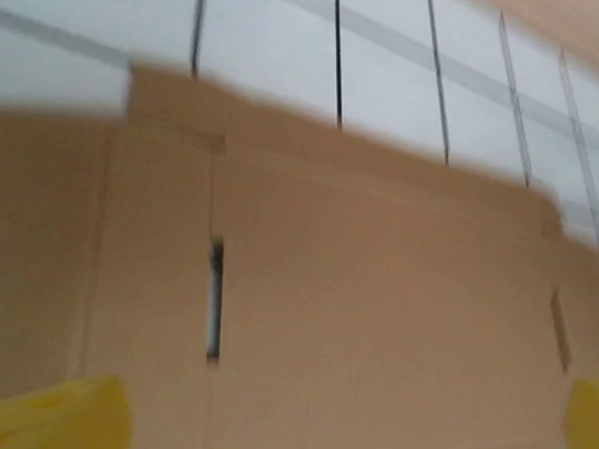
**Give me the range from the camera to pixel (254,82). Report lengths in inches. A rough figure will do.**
About 12in.

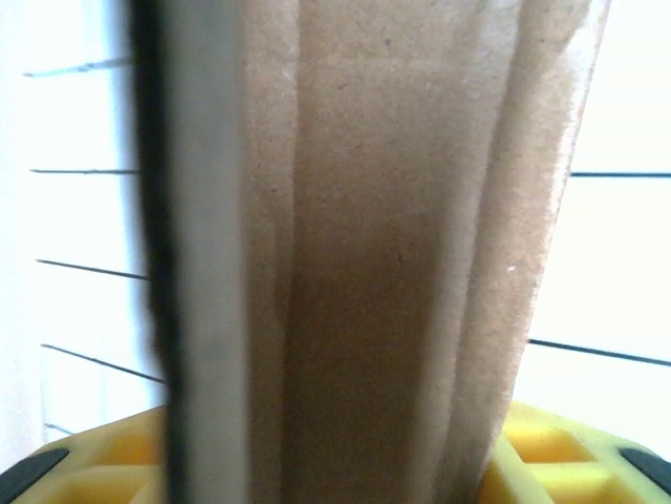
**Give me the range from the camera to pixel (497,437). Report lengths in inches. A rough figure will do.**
About 3in.

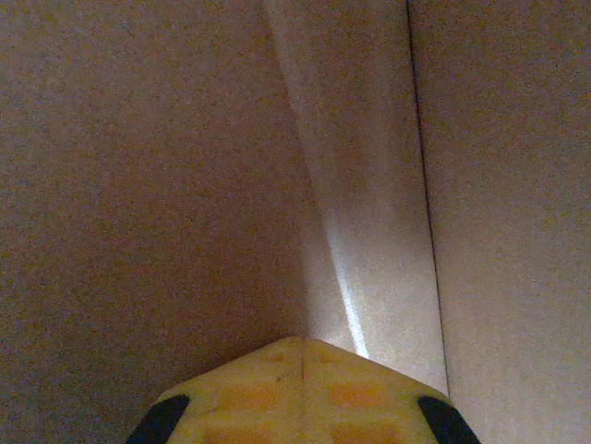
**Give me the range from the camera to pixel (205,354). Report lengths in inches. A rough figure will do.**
About 3in.

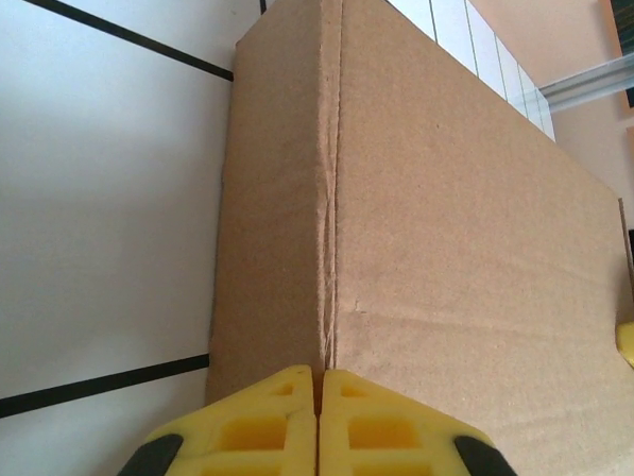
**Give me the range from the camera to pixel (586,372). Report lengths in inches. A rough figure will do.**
About 9in.

